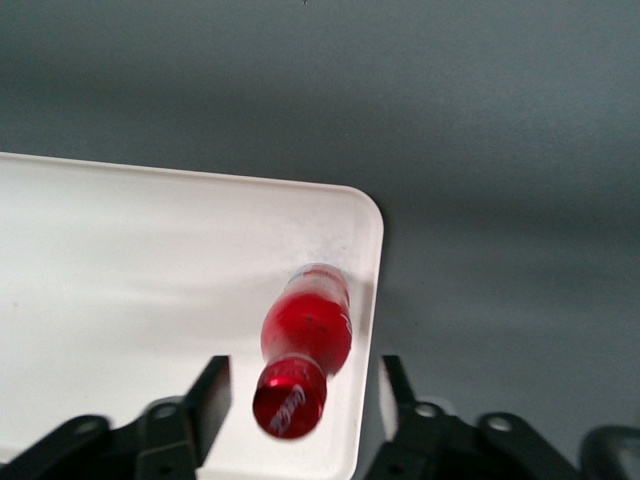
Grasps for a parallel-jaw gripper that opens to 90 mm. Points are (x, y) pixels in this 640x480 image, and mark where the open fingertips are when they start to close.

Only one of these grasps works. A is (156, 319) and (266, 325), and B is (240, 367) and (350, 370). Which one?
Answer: B

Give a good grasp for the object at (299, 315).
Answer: [[242, 350], [352, 369]]

